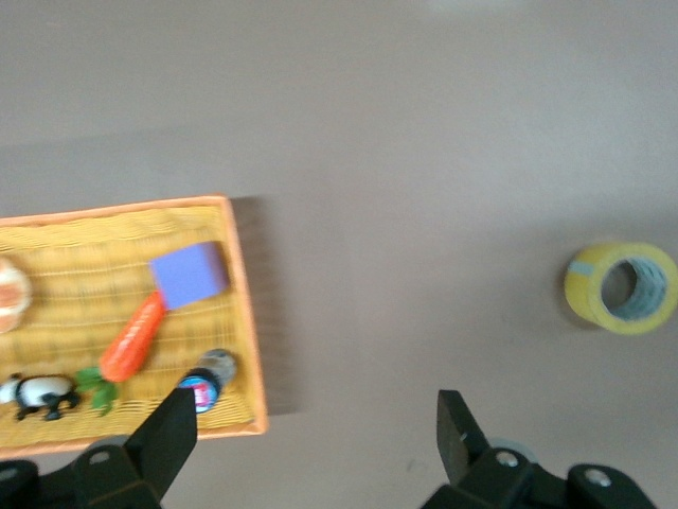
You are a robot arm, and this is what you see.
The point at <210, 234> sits 511 millimetres from the camera.
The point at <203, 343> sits 529 millimetres from the camera.
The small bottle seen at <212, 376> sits 457 millimetres from the camera.
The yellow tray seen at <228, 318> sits 521 millimetres from the camera.
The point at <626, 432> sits 544 millimetres from the camera.
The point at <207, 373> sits 458 millimetres from the camera.
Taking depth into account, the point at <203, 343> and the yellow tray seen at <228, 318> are 48 millimetres apart.
